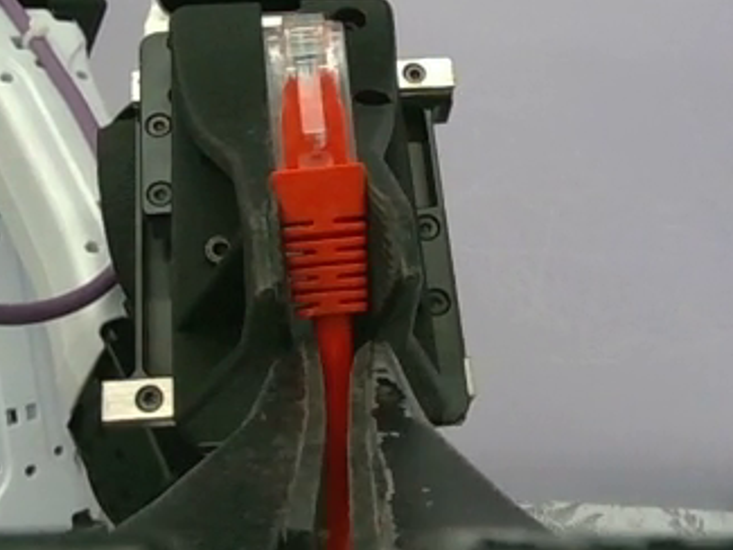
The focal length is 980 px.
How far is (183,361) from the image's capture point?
0.646 ft

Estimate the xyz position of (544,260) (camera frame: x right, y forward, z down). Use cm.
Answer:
(15.1, 83.5, -1.3)

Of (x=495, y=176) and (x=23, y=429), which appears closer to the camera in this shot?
(x=23, y=429)

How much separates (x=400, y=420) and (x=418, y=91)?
14.6 cm

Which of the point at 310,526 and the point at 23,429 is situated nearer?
the point at 310,526

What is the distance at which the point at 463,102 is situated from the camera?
0.77 m

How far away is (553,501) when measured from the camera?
3.015 ft

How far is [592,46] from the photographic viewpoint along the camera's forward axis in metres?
0.76

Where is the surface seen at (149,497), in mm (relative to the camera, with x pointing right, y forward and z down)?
(-70, 314, 71)

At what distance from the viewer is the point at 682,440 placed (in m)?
0.93

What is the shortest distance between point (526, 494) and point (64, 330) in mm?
650

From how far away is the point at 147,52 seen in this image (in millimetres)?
235

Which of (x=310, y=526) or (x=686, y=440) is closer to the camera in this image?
(x=310, y=526)

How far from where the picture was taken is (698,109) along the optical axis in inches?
31.33

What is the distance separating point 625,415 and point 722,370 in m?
0.10

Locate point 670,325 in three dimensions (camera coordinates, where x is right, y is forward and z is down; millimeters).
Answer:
(271, 877, 45)

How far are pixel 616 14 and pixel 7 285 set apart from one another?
0.51 metres

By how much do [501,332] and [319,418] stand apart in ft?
2.49

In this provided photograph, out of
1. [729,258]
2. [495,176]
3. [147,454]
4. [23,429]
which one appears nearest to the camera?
[147,454]

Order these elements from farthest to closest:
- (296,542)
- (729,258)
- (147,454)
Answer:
(729,258), (147,454), (296,542)

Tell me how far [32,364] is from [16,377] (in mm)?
11

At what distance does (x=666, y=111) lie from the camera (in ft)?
2.60

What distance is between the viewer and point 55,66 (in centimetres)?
41.2
